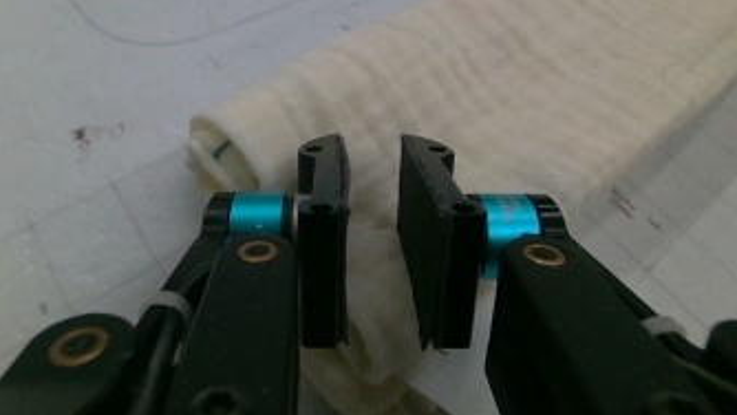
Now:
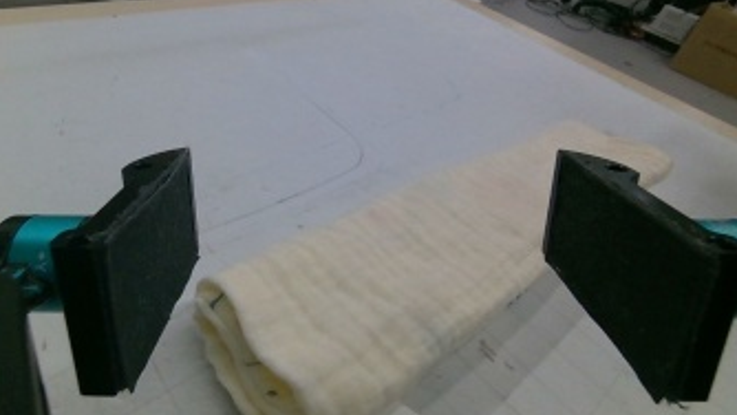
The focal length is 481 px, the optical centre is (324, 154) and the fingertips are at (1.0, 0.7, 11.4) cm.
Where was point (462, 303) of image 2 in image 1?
[597, 139]
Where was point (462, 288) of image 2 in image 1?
[595, 116]
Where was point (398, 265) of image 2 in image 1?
[494, 92]
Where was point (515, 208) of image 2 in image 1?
out of view
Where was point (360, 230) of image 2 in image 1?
[439, 30]
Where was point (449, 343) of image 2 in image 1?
[579, 199]
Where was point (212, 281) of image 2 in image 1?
[213, 118]
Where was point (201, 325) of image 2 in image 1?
[199, 177]
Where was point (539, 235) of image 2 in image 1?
[723, 23]
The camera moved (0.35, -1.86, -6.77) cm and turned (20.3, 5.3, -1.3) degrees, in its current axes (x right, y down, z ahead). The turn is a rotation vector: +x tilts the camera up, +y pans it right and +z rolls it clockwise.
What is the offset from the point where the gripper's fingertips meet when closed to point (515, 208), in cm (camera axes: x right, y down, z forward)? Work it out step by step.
Same point in image 1: out of view, so can't triangulate
Estimated depth ≈ 23.2 cm
Right of the camera = (x - centre x) × depth / focal length = (515 - 324) × 23.2 / 481 = 9.2 cm
Down from the camera = (y - centre y) × depth / focal length = (208 - 154) × 23.2 / 481 = 2.6 cm
From the fingertips = (right, down, depth) - fingertips = (9.2, 2.6, 23.2) - (1.0, 0.7, 11.4) = (8.2, 1.9, 11.8) cm
Would the fingertips close on that exact spot? no
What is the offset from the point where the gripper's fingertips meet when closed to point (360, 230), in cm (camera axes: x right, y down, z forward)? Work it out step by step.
Same point in image 1: (439, 30)
Lens distortion: small
Without the rotation = (439, 30) rotated by (-20.3, -5.3, 1.3) degrees = (391, 206)
Disparity in x = 391 - 360 = 31 px
Pixels from centre = 391 - 324 = 67 px
Depth = (focal length × move right - pixels from centre × move ahead) / disparity = (481 × 0.35 - 67 × (-6.77)) / 31 = (168.35 - (-453.59)) / 31 = 621.94 / 31 = 20.1 cm
Right of the camera = (x - centre x) × depth / focal length = (360 - 324) × 20.1 / 481 = 1.5 cm
Down from the camera = (y - centre y) × depth / focal length = (230 - 154) × 20.1 / 481 = 3.2 cm
From the fingertips = (right, down, depth) - fingertips = (1.5, 3.2, 20.1) - (1.0, 0.7, 11.4) = (0.5, 2.5, 8.7) cm
Would the fingertips close on that exact spot? no
